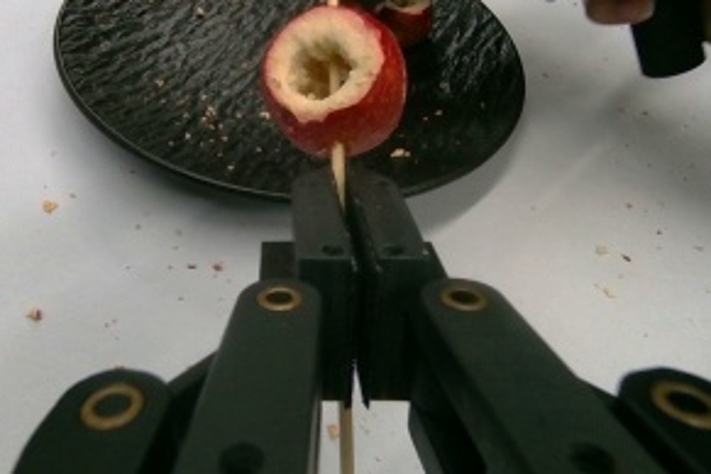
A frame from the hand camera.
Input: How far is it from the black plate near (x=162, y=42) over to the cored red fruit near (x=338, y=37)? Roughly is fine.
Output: ~16 cm
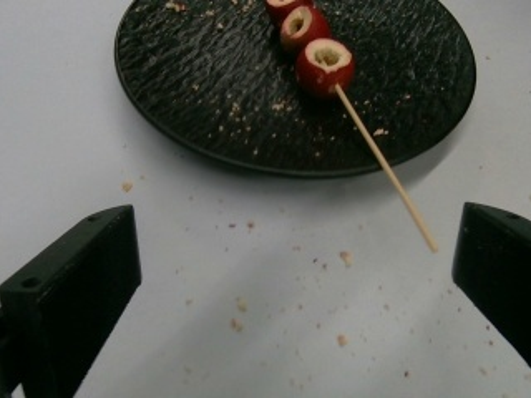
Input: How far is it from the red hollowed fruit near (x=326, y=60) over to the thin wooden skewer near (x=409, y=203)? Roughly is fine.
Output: ~9 cm
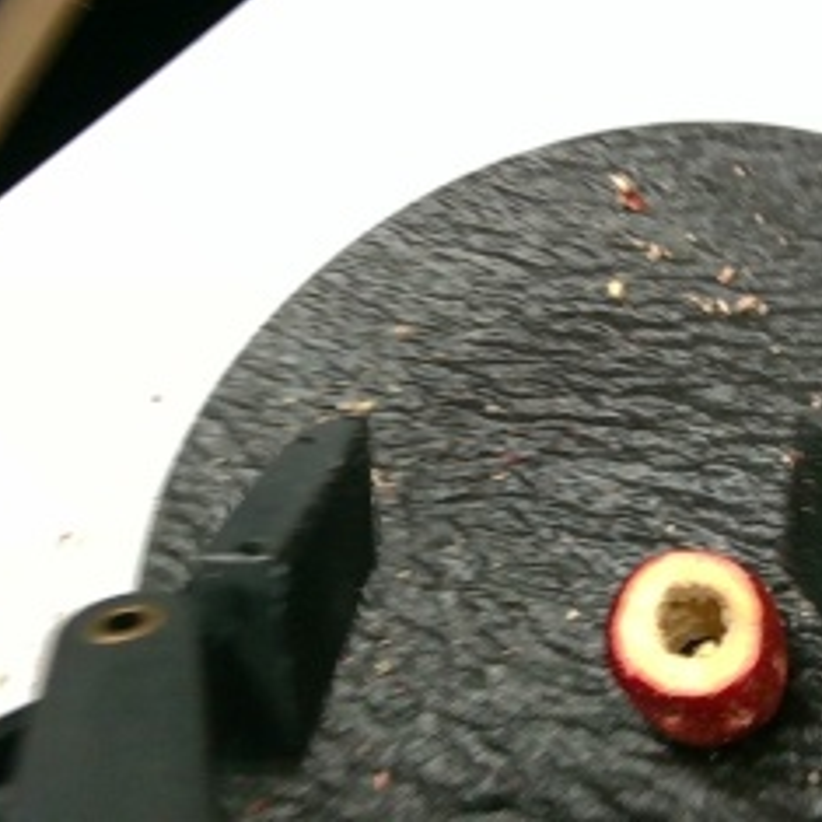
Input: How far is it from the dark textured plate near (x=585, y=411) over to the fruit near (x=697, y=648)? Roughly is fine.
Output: ~7 cm
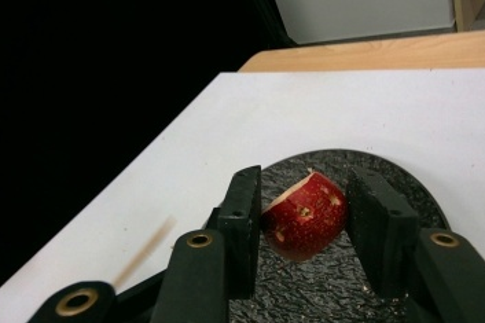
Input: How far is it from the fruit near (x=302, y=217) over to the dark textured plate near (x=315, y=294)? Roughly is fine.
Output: ~14 cm
